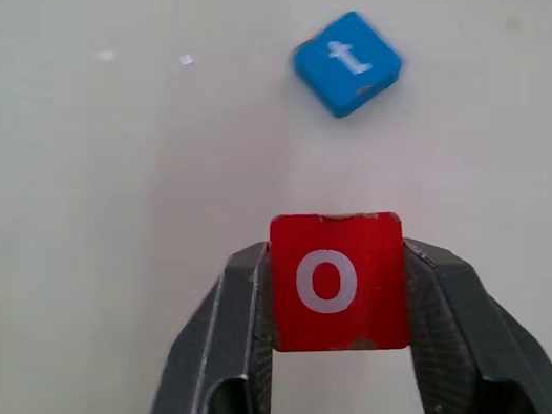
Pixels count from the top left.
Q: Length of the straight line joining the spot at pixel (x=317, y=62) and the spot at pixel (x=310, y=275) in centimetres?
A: Roughly 9.6 cm.
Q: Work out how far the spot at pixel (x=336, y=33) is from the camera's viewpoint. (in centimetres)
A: Roughly 16.2 cm.
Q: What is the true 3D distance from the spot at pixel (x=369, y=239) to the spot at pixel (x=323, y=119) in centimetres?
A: Roughly 8.0 cm.
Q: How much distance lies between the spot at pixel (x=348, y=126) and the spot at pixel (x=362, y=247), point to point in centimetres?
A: Roughly 7.9 cm.
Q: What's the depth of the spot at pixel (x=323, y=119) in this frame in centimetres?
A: Roughly 16.4 cm.
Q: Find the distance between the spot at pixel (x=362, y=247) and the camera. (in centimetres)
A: Roughly 9.5 cm.
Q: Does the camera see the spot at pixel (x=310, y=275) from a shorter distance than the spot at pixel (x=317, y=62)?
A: Yes.
